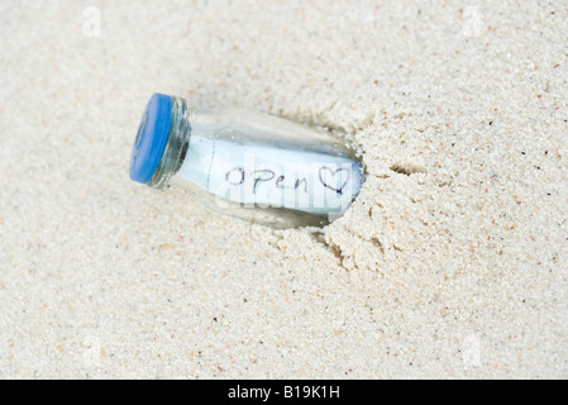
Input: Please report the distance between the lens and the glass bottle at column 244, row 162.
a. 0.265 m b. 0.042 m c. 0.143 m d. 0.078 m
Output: a
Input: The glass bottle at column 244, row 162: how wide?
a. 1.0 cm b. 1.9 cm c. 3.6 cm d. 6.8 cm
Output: c
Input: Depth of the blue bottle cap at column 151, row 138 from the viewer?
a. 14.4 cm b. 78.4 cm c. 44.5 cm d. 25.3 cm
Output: d
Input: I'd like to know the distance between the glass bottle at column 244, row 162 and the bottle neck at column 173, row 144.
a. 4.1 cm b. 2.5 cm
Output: b
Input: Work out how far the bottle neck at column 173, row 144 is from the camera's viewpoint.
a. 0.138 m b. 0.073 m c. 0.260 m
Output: c
